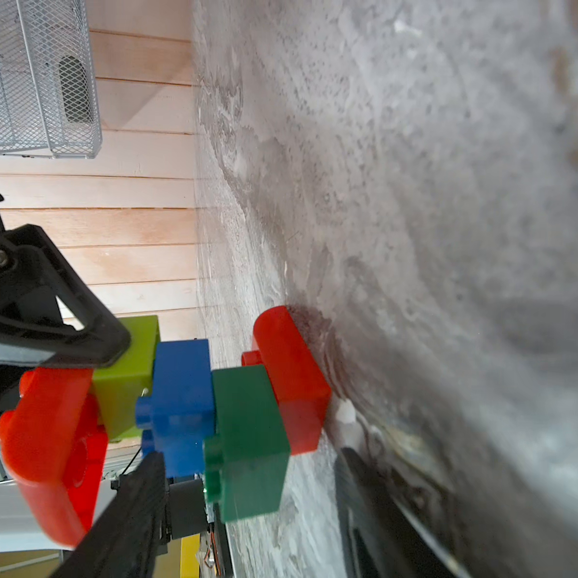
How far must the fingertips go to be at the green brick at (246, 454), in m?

That's about 0.01 meters.

